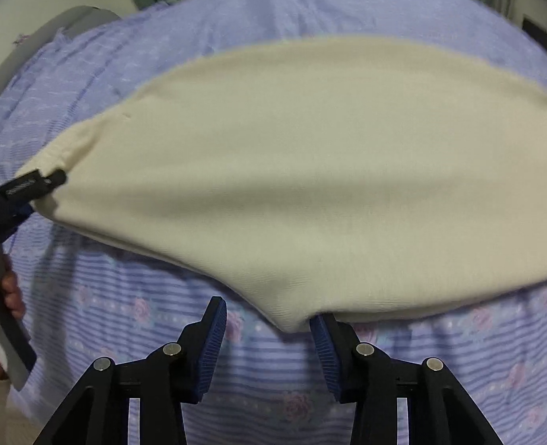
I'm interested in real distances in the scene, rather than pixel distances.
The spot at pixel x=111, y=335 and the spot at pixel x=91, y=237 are 9.5 centimetres apart.
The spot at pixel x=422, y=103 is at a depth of 15.8 centimetres.
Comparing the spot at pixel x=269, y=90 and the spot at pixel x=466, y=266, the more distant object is the spot at pixel x=269, y=90.
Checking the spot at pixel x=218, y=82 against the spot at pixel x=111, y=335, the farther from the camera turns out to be the spot at pixel x=218, y=82.
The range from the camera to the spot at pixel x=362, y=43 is 18.4 centimetres.
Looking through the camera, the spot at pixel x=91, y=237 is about 18.9 centimetres away.
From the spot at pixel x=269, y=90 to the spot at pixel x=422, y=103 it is 13.0 centimetres.
